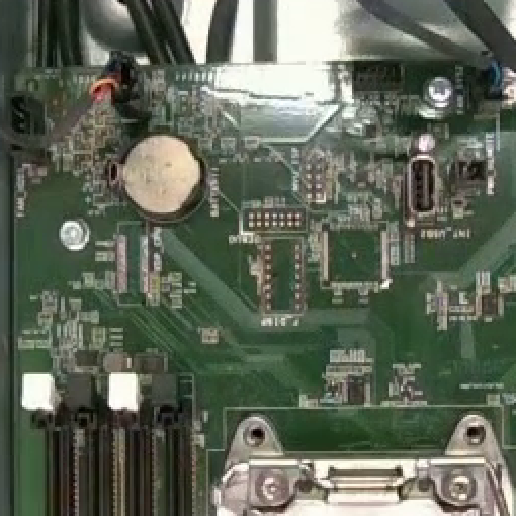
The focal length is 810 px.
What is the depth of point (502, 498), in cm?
19.8
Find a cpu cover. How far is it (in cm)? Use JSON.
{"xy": [359, 490], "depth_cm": 19.9}
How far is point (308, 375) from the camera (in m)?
0.206
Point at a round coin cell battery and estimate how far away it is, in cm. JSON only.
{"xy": [158, 177], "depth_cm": 20.1}
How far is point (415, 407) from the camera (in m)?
0.205
